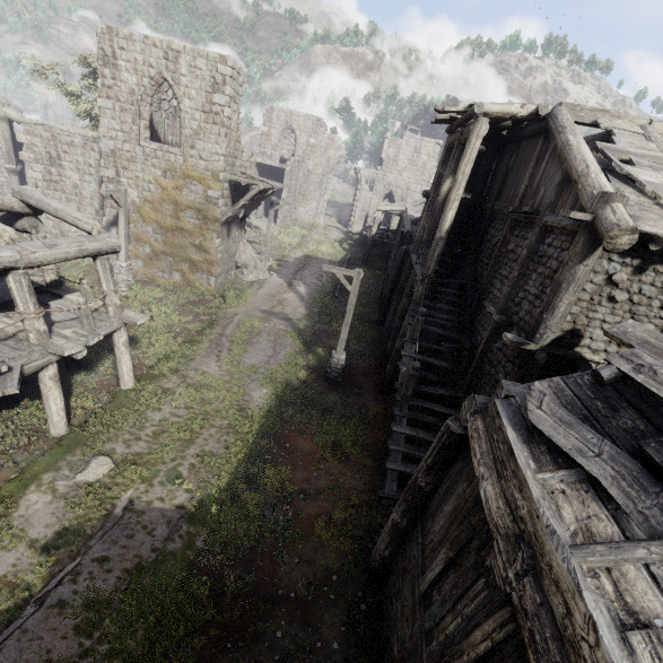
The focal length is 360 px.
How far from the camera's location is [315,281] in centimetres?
2587

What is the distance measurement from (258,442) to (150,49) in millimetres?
18122

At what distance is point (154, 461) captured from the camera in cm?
969

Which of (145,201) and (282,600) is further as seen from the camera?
(145,201)

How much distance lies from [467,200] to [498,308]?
7.65 metres

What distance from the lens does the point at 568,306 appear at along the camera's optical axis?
783cm

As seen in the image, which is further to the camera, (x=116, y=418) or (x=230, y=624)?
(x=116, y=418)

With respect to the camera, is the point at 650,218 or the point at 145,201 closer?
the point at 650,218

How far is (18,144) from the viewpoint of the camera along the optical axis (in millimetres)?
28640

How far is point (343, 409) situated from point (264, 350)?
4783 millimetres

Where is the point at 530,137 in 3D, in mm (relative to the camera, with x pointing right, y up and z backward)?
(6719, 6536, -12171)

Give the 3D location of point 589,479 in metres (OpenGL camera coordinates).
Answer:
(2.63, -1.51, -3.57)

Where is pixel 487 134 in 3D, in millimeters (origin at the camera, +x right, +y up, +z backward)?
(6104, 7655, -14145)

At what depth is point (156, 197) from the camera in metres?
19.3

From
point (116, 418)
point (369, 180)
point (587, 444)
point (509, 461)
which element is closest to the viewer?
point (587, 444)

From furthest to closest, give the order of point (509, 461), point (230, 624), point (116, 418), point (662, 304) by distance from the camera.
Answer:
1. point (116, 418)
2. point (662, 304)
3. point (230, 624)
4. point (509, 461)

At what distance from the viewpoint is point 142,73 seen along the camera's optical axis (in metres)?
17.3

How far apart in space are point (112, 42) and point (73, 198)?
8.11 m

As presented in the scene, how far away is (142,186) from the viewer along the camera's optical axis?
752 inches

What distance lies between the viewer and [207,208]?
762 inches

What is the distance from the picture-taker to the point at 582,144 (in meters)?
9.07

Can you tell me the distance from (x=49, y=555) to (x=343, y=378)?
10.7m

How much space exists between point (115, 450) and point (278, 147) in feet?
125
